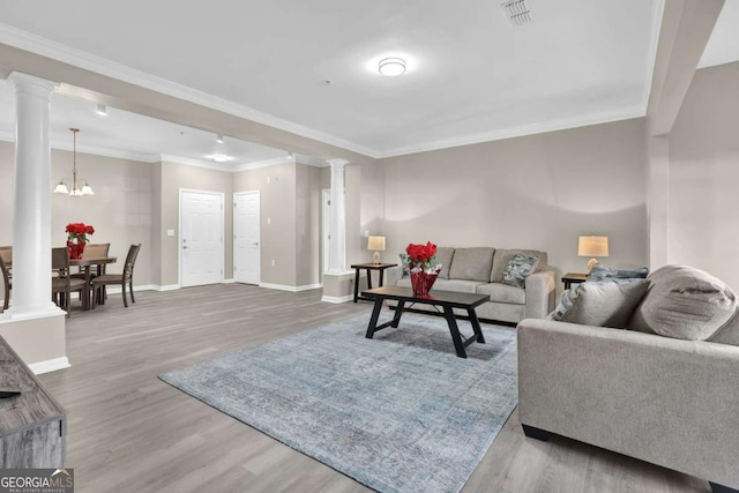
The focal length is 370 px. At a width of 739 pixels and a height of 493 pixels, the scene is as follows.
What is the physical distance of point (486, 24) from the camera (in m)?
2.79

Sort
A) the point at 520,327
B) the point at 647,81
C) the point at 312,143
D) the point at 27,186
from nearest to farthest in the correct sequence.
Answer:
the point at 520,327, the point at 27,186, the point at 647,81, the point at 312,143

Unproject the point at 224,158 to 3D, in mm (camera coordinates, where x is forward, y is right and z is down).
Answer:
(7207, -2842, -1721)

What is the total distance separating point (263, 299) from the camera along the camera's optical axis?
632 cm

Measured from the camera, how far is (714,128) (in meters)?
3.65

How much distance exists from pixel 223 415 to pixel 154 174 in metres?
6.51

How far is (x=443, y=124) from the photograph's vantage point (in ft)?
17.0

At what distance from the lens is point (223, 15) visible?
2.67 metres

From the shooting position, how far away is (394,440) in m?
2.00

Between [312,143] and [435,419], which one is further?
[312,143]

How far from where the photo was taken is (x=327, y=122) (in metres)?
5.14

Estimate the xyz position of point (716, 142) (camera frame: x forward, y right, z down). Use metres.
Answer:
(3.64, 3.44, -1.03)

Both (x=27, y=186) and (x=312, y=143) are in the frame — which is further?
(x=312, y=143)

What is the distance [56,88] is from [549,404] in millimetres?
4364

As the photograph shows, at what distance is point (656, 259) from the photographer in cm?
384

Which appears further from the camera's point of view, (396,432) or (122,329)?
(122,329)

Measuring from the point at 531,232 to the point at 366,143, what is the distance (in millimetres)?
3021

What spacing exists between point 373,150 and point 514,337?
416 centimetres

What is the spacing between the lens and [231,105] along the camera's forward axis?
4.30 meters

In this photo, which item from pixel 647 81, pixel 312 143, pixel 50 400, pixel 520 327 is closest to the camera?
pixel 50 400

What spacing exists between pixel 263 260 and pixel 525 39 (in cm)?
640

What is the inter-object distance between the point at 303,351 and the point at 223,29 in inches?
110

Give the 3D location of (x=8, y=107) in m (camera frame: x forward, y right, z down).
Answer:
(4.55, -4.47, -1.72)
